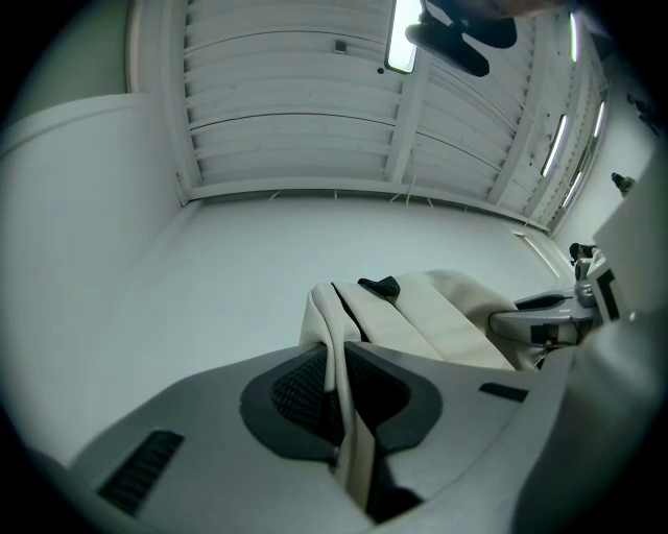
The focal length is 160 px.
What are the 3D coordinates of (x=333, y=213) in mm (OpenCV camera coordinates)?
(-5, -404, 1159)

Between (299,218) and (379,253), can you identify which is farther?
(299,218)

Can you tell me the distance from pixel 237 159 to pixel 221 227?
67.6cm

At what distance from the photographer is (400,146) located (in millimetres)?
1076

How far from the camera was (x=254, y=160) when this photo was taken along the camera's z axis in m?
1.117

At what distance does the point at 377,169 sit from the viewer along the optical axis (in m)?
1.353

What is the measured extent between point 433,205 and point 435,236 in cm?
68.8

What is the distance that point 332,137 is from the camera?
110.3 cm

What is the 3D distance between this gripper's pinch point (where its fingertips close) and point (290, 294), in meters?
0.588

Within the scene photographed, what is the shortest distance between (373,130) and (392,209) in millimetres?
724

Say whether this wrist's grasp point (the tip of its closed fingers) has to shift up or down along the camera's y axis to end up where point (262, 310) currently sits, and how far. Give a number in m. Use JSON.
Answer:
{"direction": "down", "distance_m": 0.125}

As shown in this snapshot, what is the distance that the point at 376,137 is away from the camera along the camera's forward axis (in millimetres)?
1137

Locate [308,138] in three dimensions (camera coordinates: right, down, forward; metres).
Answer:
(-0.213, -1.063, 1.082)

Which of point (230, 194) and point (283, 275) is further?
point (230, 194)

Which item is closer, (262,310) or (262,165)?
(262,310)

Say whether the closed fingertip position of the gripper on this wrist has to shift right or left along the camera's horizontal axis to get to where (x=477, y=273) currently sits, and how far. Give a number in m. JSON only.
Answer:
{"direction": "right", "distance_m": 0.968}

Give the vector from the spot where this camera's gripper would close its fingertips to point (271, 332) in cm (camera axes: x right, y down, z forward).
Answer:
(-23.8, 19.1, 42.6)

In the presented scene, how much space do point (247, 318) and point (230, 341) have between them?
0.362ft

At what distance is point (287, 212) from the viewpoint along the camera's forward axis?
1.125 meters

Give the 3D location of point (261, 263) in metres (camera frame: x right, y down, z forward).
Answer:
(-0.371, -0.015, 0.762)

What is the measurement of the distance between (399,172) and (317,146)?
0.747 m

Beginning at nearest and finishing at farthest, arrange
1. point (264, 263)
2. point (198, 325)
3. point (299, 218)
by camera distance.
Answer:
1. point (198, 325)
2. point (264, 263)
3. point (299, 218)

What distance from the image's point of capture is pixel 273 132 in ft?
3.285

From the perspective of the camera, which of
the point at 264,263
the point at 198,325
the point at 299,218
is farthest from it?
the point at 299,218

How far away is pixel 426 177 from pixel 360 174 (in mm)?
755

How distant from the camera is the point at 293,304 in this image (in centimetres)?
63.0

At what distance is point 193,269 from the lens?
0.671m
